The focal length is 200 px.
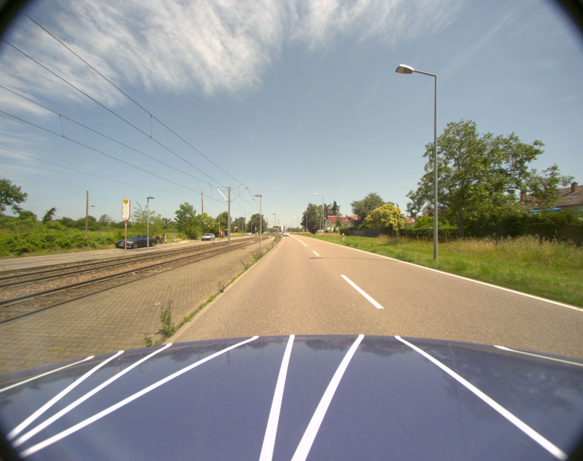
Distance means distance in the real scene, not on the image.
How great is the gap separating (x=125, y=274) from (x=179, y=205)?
34652mm

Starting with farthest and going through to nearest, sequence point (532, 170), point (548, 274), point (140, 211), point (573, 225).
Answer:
point (140, 211)
point (532, 170)
point (573, 225)
point (548, 274)

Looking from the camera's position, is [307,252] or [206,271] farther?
[307,252]

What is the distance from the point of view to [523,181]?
53.0ft

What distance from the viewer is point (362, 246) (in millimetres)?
18447

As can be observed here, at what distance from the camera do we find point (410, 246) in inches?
643

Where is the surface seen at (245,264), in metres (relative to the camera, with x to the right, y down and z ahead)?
(-2.30, 1.57, 10.06)

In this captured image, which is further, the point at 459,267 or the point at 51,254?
the point at 51,254

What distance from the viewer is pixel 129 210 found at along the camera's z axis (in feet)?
47.2

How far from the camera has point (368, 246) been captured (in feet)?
61.3

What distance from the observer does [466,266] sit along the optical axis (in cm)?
848

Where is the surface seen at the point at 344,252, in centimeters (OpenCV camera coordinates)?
(382, 143, 1505)

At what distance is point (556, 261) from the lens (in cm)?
783

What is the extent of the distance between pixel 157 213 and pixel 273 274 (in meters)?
27.9

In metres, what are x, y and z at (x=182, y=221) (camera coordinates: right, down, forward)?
(-20.80, -2.21, 38.87)

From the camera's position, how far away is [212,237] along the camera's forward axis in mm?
41220

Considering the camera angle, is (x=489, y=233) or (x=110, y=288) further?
(x=489, y=233)

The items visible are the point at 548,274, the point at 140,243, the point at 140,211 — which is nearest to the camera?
the point at 548,274

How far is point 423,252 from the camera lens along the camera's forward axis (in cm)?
1280

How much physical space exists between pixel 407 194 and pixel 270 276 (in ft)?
60.0

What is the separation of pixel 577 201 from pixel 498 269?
4870 centimetres

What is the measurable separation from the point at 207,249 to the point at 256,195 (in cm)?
834

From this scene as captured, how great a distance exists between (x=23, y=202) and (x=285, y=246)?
71.8 meters
